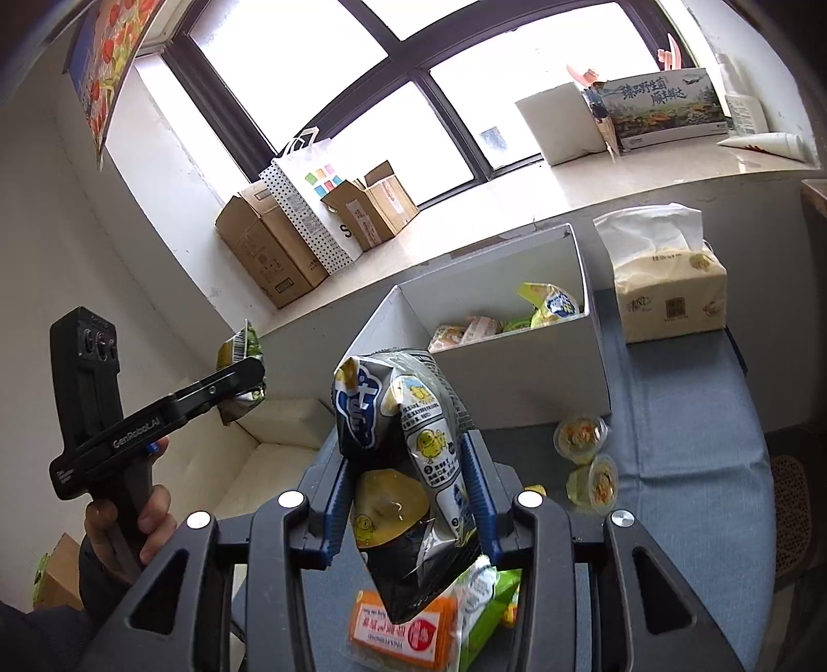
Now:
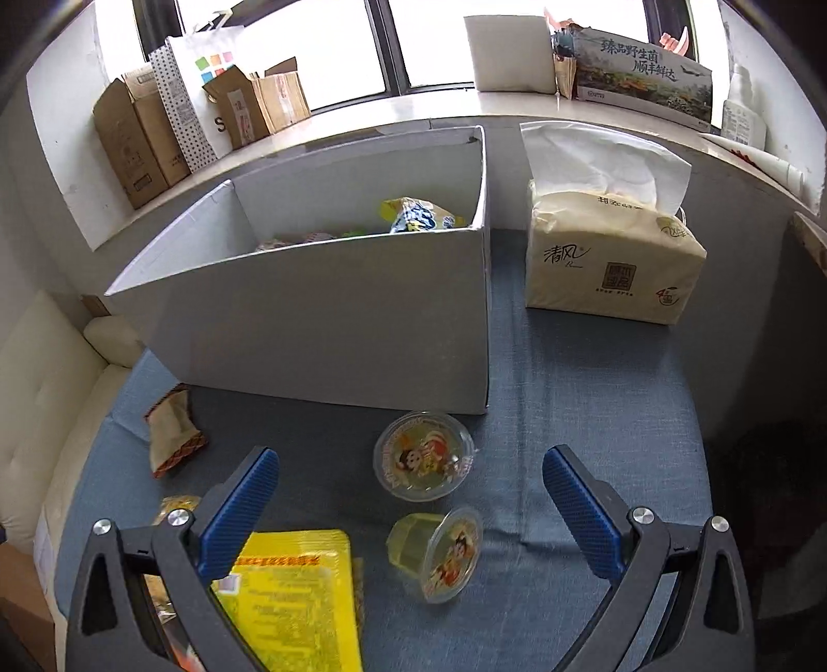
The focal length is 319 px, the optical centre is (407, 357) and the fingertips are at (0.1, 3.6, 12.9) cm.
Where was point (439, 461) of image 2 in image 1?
[589, 436]
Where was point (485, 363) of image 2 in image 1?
[606, 385]
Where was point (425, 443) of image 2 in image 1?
[581, 428]
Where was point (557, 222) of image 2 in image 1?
[629, 285]
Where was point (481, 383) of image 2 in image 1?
[605, 397]
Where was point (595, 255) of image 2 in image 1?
[657, 298]
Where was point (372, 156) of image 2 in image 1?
[503, 258]
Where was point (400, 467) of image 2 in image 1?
[569, 444]
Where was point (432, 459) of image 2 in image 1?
[585, 435]
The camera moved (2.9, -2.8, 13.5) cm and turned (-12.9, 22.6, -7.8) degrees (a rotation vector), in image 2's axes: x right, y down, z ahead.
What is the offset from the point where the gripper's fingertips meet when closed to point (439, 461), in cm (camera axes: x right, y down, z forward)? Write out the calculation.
Match in image 1: (589, 436)
Lens distortion: too large to triangulate
Depth by eye ~ 14.3 cm
Right of the camera ~ 1.5 cm
Down from the camera ~ 4.9 cm
Offset = (right, down, depth) - fingertips = (1.5, 4.9, 14.3) - (0.1, 3.6, 12.9) = (1.4, 1.3, 1.4) cm
Is that point where the fingertips would close? maybe
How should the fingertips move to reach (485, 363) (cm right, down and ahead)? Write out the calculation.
Match in image 1: (606, 385)
Lens distortion: too large to triangulate
Depth by eye ~ 14.7 cm
Right of the camera = (x - centre x) * depth / focal length = (485 - 407) * 14.7 / 319 = 3.6 cm
Down from the camera = (y - centre y) * depth / focal length = (363 - 357) * 14.7 / 319 = 0.3 cm
Offset = (right, down, depth) - fingertips = (3.6, 0.3, 14.7) - (0.1, 3.6, 12.9) = (3.5, -3.3, 1.8) cm
Is that point where the fingertips would close? no
